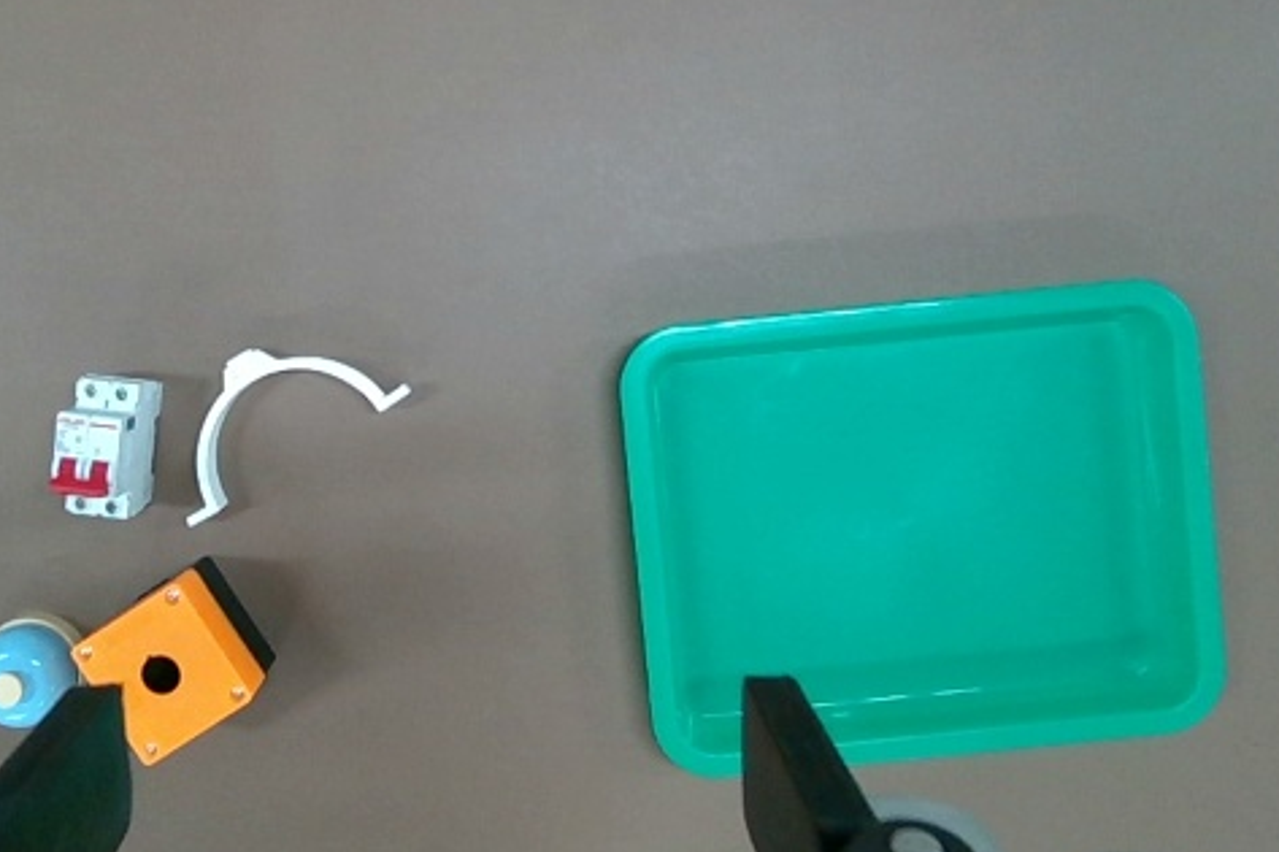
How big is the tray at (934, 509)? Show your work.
Real size ≈ 33.4 cm
Edges: (636, 556), (1209, 501)
Apparent size = √((1209 - 636)² + (556 - 501)²) = 576 px
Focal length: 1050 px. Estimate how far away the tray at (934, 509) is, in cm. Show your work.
Depth = focal length · real size / apparent size = 1050 · 33.4 / 576 = 60.9 cm
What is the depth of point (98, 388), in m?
0.588
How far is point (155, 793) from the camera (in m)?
0.637
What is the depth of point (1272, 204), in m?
0.615
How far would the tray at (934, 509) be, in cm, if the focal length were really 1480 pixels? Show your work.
Depth = focal length · real size / apparent size = 1480 · 33.4 / 576 = 85.8 cm
